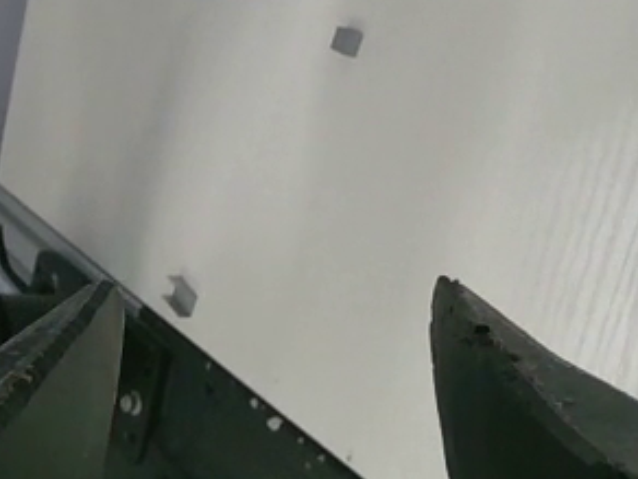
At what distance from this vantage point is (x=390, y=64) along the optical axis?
35.9cm

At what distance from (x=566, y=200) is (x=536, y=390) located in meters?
0.20

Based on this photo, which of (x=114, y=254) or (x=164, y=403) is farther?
(x=114, y=254)

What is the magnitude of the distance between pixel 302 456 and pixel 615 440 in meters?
0.32

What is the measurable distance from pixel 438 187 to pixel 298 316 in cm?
10.2

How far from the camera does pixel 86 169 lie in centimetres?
59.5

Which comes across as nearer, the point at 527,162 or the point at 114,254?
the point at 527,162

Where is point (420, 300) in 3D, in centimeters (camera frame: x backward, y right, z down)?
(-34.0, 4.0, 2.4)

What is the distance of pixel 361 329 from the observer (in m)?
0.36

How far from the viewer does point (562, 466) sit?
81mm

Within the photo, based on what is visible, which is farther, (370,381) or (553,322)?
(370,381)

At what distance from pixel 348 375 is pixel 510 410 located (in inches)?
10.81

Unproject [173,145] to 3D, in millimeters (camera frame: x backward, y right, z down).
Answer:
(-499, -85, -55)

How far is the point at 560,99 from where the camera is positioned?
292mm

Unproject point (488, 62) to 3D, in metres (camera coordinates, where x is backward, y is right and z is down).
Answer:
(-0.318, 0.063, -0.066)

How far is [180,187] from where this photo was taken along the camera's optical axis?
1.612 ft

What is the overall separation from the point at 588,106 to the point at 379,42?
0.11 metres

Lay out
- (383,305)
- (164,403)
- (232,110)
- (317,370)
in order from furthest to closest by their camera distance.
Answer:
(164,403) → (232,110) → (317,370) → (383,305)

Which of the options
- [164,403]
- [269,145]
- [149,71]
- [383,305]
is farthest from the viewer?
[149,71]

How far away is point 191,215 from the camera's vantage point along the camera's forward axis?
47.9cm

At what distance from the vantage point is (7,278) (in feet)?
2.19

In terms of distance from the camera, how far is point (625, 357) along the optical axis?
270 mm

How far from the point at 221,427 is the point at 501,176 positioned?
0.21 m
